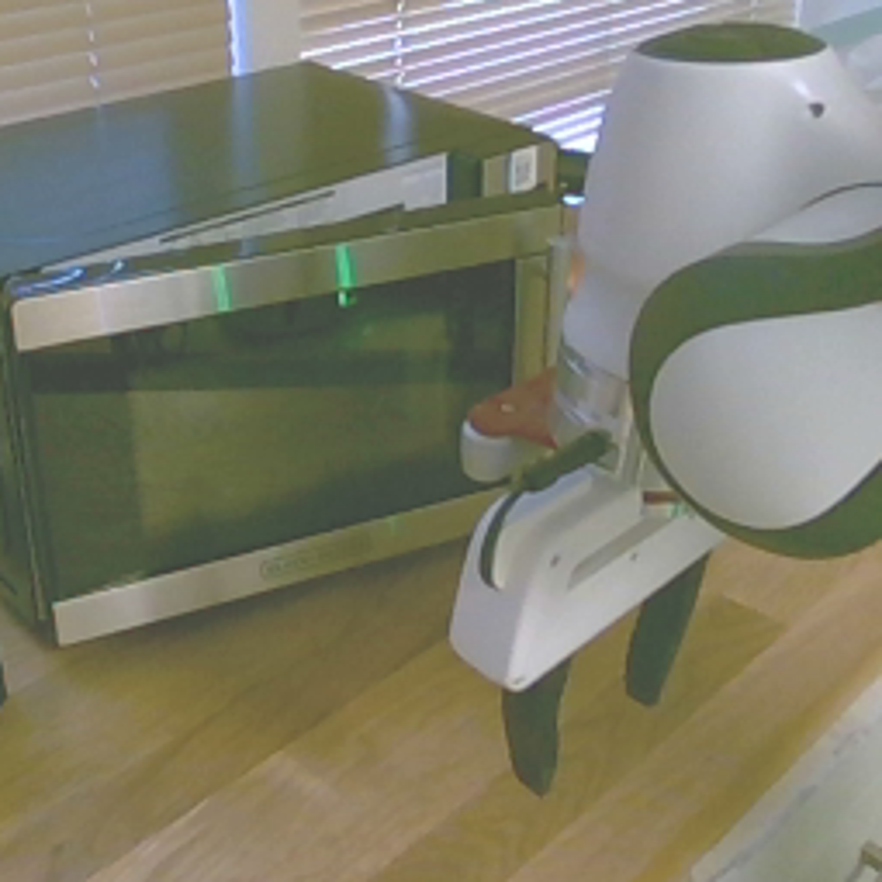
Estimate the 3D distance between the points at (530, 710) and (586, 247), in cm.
21.0
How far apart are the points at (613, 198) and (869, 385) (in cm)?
15.4
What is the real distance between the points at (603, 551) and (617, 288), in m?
0.113
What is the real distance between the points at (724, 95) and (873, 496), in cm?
15.5
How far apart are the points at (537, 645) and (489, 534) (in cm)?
5.8
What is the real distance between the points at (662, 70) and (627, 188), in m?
0.044
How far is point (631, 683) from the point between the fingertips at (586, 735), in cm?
4.1
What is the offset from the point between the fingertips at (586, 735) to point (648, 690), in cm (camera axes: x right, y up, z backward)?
3.4, 1.7, -1.8
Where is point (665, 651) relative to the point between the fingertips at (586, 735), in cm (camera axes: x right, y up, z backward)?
3.9, 3.9, -0.3
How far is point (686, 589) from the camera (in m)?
0.649
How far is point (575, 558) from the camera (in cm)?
53.8
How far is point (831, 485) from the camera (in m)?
0.392
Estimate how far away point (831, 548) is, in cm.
40.8
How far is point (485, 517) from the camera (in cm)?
53.7
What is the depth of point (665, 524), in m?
0.590
